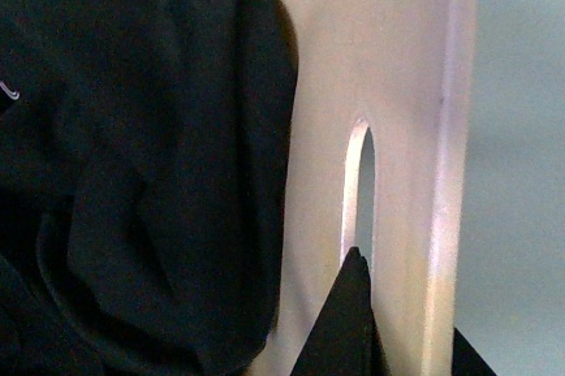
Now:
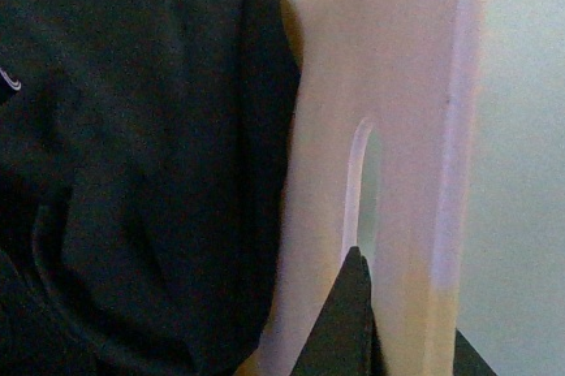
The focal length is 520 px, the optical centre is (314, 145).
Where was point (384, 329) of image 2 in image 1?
on the gripper
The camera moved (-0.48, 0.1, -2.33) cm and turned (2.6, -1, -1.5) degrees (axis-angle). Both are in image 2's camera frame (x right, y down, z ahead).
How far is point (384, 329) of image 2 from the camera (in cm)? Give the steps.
In image 1: it moves with the camera, so can't triangulate
Depth ≈ 7.8 cm
